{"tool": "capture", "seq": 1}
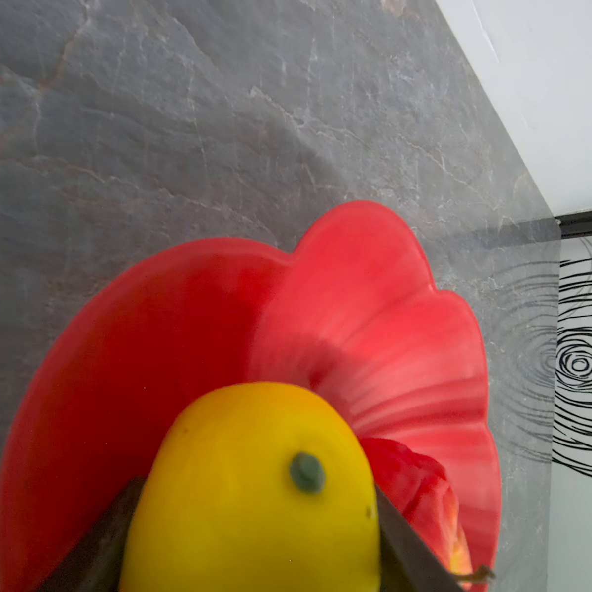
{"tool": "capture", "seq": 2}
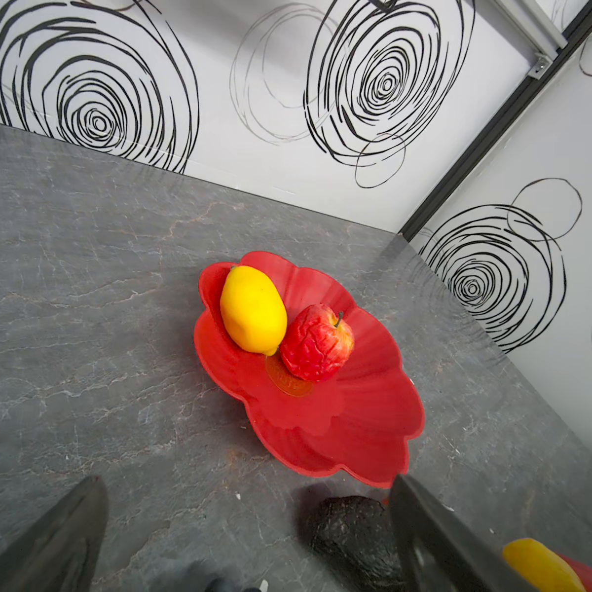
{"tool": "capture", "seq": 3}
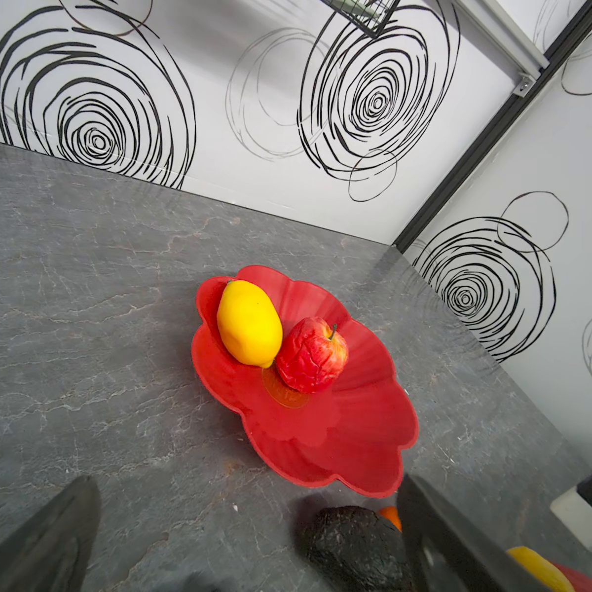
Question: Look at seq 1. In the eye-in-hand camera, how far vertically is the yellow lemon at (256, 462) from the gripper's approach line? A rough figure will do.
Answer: 3 cm up

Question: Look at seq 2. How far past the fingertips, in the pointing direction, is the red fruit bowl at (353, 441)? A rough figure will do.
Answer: 16 cm

